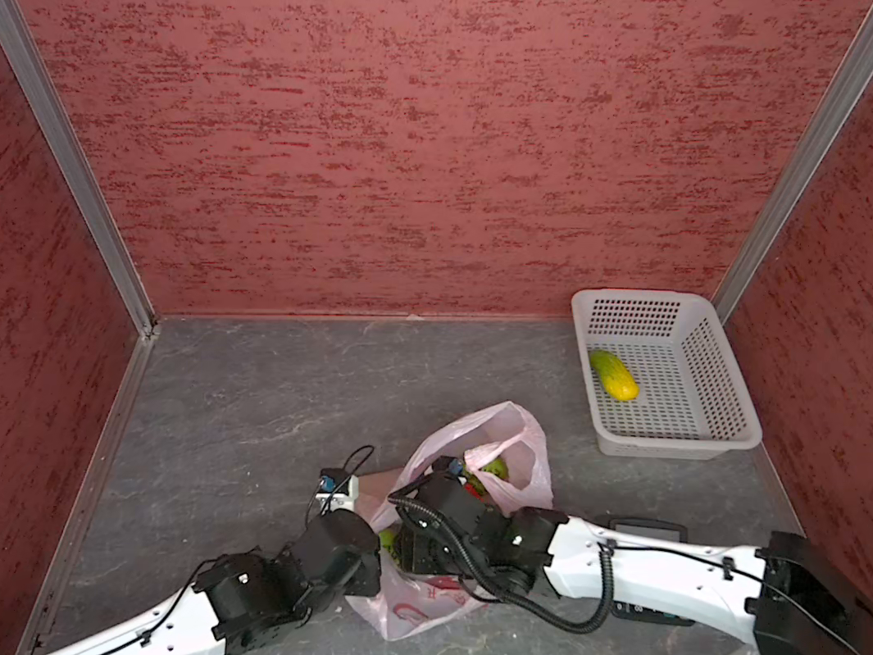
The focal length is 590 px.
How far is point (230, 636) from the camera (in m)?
0.517
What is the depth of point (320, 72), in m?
0.879
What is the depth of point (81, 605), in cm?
86.5
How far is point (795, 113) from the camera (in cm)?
94.4
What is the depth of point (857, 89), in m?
0.890
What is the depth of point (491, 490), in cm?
78.1
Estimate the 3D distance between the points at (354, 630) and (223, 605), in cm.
35.9
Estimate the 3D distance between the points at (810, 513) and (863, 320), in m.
0.334
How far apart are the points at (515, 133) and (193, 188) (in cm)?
55.9
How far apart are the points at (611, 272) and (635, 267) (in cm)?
4.8
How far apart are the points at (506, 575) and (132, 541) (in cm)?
63.1
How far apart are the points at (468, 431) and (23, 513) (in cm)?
66.7
